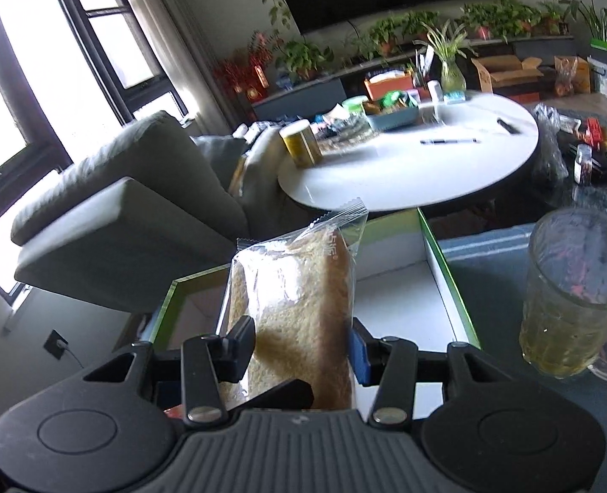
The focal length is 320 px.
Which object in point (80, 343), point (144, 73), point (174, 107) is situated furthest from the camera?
point (174, 107)

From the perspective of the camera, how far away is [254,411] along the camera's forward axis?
57 millimetres

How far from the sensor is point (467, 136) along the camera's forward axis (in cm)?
67.0

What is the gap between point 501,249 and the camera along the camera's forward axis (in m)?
0.278

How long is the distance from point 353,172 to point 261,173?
0.235 metres

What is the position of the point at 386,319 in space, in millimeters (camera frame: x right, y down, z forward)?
(76, 67, 276)

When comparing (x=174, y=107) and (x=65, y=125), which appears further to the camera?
(x=174, y=107)

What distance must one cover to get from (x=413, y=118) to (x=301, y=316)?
0.850m

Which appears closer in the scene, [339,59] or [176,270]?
[176,270]

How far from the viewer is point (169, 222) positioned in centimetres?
49.4

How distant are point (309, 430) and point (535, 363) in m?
0.221

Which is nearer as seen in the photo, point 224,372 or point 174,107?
point 224,372

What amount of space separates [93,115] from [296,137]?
1.325 m

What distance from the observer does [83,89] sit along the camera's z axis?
1.265 metres

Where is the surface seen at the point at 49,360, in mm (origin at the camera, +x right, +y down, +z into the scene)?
(-910, 411, 804)

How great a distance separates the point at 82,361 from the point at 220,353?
4.119ft

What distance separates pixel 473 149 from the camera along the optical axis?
0.616 meters

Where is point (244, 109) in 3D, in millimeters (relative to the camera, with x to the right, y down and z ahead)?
(-447, -1039, 2207)

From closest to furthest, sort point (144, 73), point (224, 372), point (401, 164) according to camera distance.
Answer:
point (224, 372) → point (401, 164) → point (144, 73)

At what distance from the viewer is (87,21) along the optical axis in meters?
1.169

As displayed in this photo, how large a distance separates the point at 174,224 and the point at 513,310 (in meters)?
0.497

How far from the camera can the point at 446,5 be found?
1.605 metres

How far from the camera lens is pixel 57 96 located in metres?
1.092
